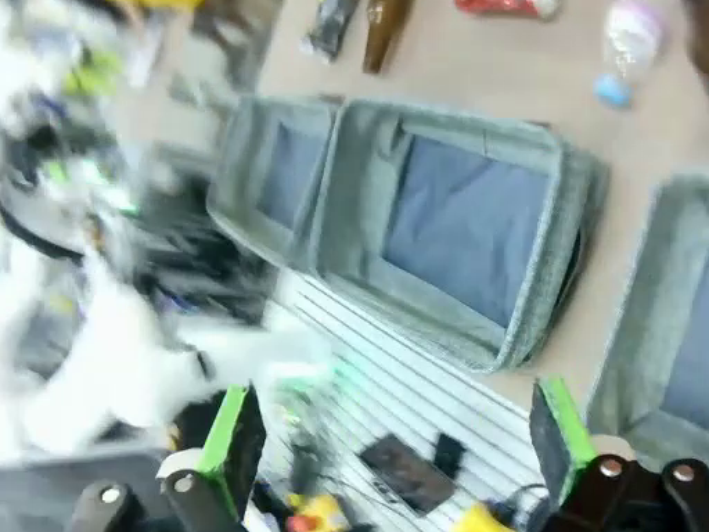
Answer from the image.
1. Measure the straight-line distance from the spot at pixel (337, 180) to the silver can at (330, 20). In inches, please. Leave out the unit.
12.9
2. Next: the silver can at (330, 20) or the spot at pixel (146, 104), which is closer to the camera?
silver can at (330, 20)
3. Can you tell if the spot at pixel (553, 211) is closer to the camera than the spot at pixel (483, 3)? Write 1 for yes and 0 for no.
1
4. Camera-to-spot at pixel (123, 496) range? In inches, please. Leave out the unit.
3.5
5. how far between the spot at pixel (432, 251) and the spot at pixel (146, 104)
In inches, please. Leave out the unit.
75.6
